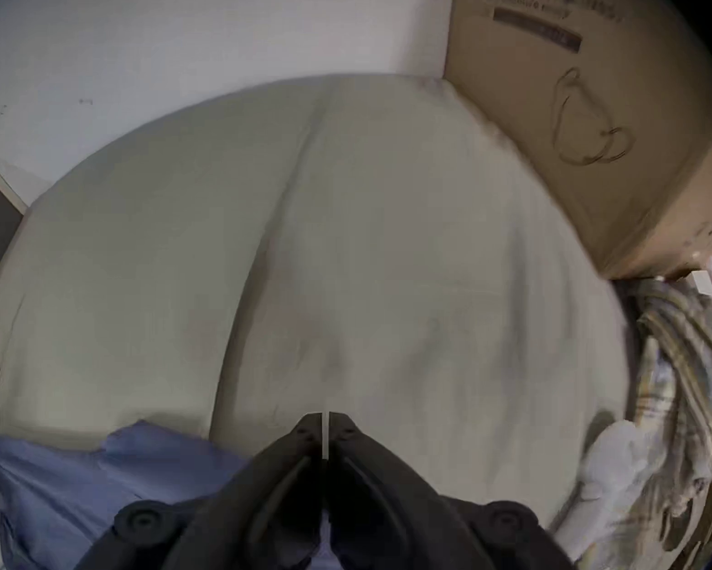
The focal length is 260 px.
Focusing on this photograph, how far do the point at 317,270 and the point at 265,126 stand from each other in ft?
0.91

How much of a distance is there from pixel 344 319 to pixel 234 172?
22.4cm

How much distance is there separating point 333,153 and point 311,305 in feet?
0.64

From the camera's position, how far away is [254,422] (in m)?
0.14

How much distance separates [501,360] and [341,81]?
56.7 cm

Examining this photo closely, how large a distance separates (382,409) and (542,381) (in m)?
0.13

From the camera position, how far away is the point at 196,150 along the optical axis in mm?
307

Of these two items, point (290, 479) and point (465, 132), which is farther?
point (465, 132)

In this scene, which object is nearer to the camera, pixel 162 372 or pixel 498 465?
pixel 498 465

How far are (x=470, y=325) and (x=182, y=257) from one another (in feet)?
0.84

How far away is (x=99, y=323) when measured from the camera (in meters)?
0.17

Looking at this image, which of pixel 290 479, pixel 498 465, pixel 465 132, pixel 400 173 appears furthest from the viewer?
pixel 465 132

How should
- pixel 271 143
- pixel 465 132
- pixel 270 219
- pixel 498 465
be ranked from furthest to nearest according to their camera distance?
pixel 465 132
pixel 271 143
pixel 270 219
pixel 498 465

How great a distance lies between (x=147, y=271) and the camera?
0.652ft

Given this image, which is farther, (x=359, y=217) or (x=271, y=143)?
(x=271, y=143)

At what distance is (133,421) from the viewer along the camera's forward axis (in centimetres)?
13.1

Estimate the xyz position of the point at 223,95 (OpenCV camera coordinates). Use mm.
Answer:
(-289, -455, 448)

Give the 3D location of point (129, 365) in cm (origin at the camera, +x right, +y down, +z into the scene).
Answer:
(-19.0, 6.4, 15.3)

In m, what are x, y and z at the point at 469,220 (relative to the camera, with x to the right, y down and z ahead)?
(0.111, -0.064, 0.235)

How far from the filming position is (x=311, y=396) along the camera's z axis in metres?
0.15

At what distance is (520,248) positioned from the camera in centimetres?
22.3

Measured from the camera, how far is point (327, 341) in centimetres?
17.3

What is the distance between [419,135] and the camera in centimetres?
31.2
